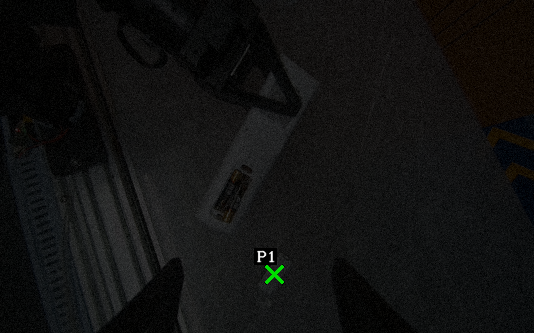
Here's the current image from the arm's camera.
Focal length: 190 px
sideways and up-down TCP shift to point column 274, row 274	3 centimeters right, 20 centimeters down
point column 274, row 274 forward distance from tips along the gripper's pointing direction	13 centimeters
